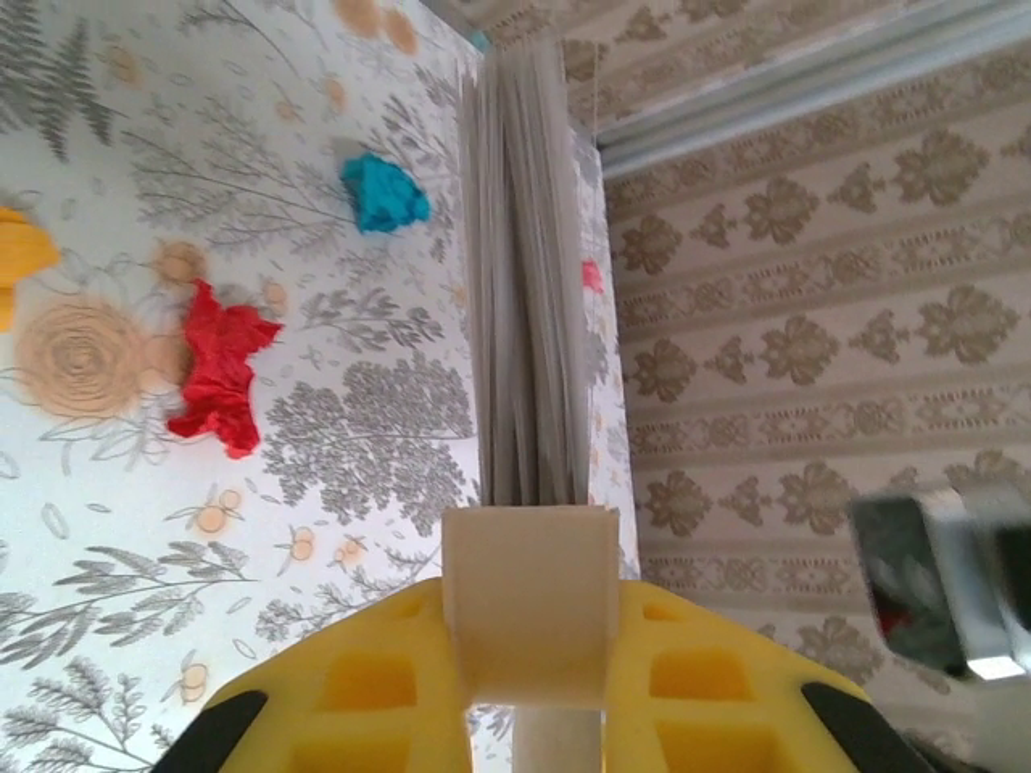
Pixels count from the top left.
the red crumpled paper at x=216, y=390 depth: 24.8 cm
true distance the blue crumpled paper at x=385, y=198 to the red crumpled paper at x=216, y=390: 15.1 cm
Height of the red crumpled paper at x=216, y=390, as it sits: 2.3 cm
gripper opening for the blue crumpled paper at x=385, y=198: 3.7 cm
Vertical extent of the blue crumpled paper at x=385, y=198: 2.3 cm
